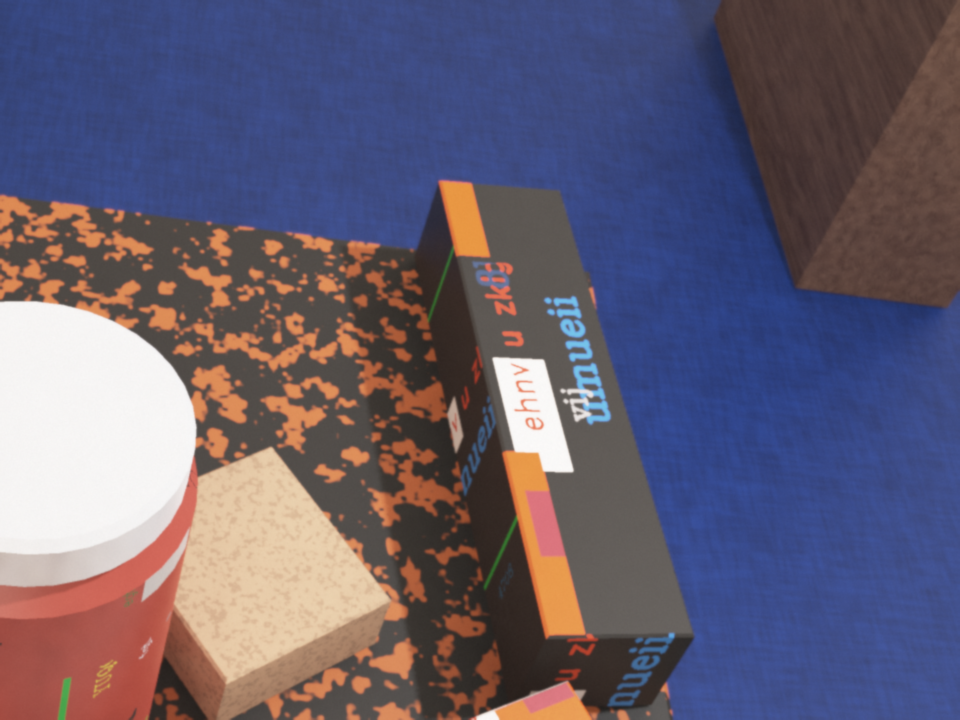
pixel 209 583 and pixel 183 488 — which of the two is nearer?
pixel 183 488

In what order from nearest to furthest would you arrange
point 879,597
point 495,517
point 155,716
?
point 155,716 → point 495,517 → point 879,597

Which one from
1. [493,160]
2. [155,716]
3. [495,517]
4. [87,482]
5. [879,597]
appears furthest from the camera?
[493,160]

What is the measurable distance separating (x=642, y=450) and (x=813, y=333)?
293 mm

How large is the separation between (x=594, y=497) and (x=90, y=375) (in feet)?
0.598

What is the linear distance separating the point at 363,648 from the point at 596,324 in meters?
0.133

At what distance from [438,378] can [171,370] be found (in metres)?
0.205

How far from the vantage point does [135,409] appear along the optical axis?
34.0 centimetres

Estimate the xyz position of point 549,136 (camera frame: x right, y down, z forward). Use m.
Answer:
(0.079, -0.253, 1.851)

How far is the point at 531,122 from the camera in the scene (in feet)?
6.100

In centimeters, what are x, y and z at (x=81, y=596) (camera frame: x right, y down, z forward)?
(-8.0, 4.7, 32.7)

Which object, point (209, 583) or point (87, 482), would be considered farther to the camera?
point (209, 583)

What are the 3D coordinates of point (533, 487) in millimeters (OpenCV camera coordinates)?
(16, 37, 476)

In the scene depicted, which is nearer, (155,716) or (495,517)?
(155,716)

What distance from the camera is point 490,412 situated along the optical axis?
1.625 feet

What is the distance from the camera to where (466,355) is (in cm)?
52.1

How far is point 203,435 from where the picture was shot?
0.506 metres

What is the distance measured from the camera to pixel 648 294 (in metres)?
1.712

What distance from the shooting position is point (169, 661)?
0.448 meters

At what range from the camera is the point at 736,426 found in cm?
161.4

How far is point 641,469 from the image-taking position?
0.492 metres

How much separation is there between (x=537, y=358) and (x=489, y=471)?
0.042 m

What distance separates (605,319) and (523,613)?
48.03 inches
